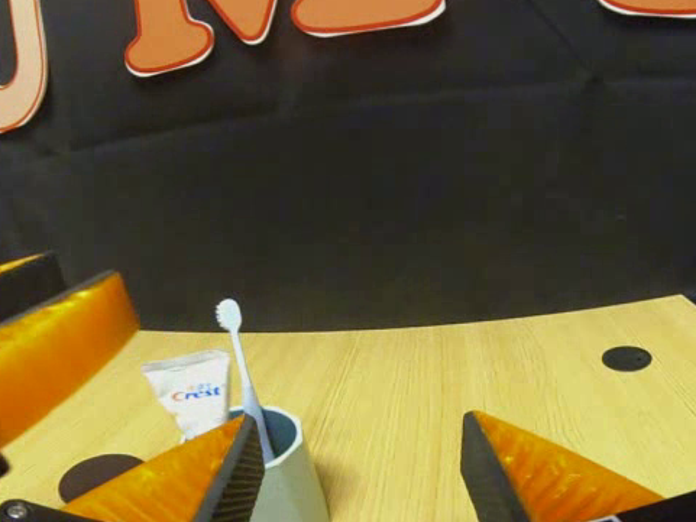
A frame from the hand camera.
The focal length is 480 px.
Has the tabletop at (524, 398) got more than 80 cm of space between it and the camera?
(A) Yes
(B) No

(B) No

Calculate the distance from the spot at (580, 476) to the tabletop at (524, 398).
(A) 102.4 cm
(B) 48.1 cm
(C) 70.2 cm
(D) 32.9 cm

(D) 32.9 cm

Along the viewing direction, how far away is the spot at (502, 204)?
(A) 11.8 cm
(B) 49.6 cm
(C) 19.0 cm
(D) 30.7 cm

(B) 49.6 cm

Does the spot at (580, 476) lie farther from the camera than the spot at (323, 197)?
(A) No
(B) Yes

(A) No

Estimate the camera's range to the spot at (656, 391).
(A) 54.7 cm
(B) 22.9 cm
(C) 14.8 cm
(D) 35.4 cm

(D) 35.4 cm

